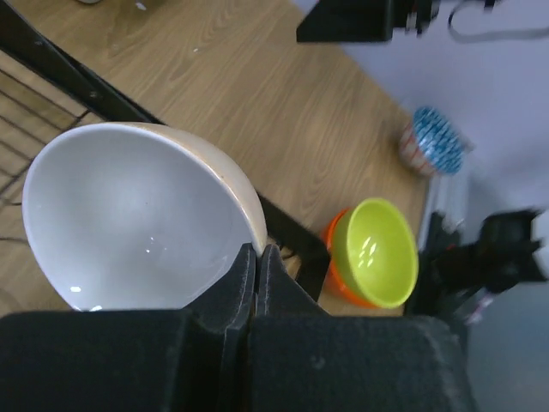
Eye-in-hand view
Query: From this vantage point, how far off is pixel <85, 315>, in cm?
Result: 3.4 cm, roughly.
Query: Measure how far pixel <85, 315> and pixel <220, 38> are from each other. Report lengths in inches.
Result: Best guess: 19.0 in.
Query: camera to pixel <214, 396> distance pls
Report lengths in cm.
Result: That's 5.6 cm.
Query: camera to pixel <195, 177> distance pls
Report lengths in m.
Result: Its depth is about 0.158 m.
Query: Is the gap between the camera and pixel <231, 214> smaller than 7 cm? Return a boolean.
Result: false
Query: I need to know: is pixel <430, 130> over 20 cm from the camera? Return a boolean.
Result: true
